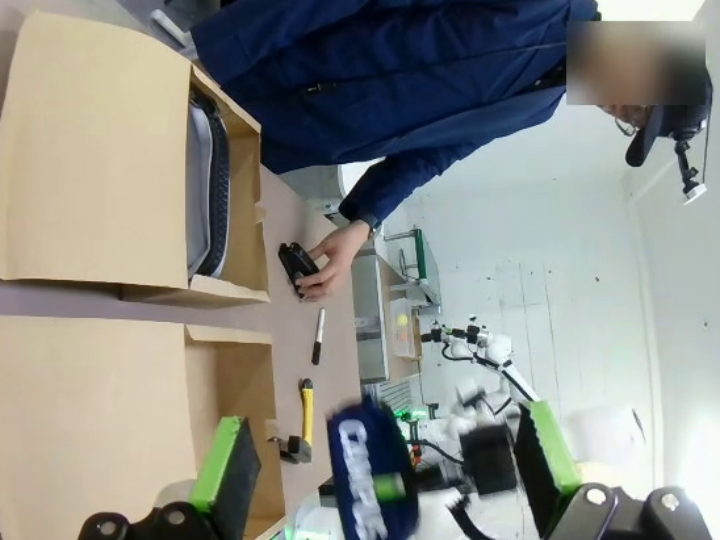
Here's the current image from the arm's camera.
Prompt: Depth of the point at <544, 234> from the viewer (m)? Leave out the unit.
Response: 3.62

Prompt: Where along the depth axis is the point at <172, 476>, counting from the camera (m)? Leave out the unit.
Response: 0.35

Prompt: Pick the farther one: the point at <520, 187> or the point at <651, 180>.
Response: point at <520, 187>

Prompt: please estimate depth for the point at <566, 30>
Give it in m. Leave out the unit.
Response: 0.64

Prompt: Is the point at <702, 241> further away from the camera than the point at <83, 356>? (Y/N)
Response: Y

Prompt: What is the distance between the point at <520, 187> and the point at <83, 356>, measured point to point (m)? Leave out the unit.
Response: 3.79

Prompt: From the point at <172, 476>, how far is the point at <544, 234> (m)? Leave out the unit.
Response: 3.68

